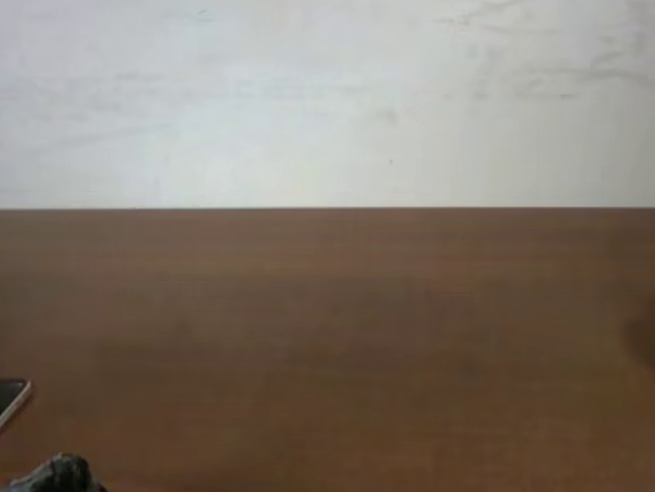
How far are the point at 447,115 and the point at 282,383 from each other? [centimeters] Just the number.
32.7
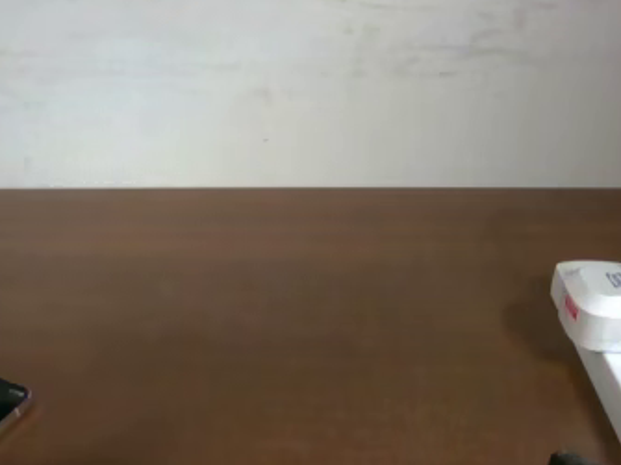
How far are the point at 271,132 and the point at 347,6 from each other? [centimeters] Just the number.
13.7
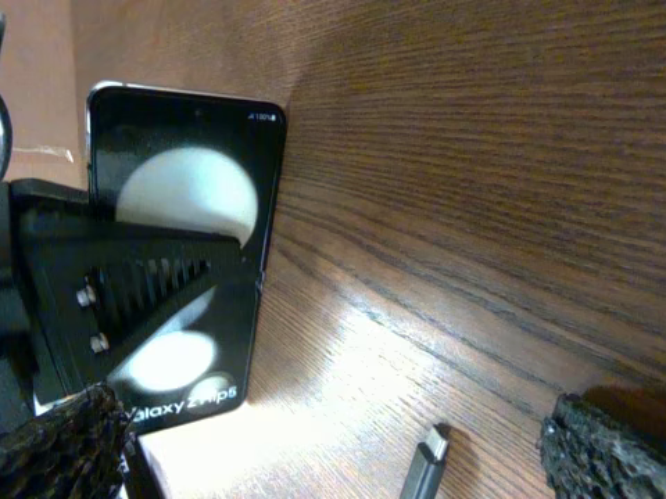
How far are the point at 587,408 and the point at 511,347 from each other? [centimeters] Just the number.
2.4
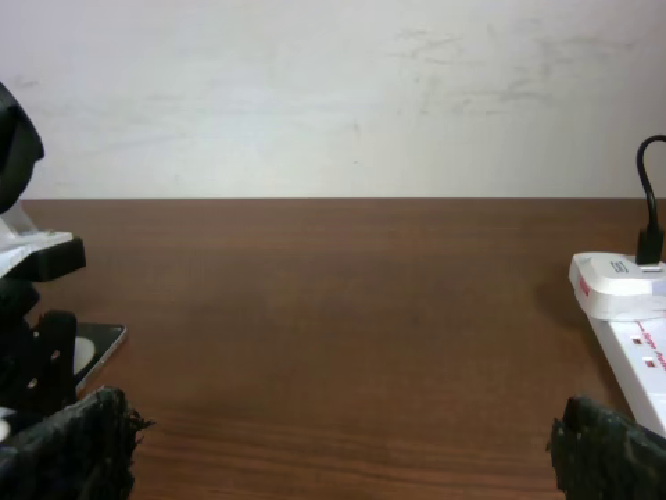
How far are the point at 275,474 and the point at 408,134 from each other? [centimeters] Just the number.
44.1
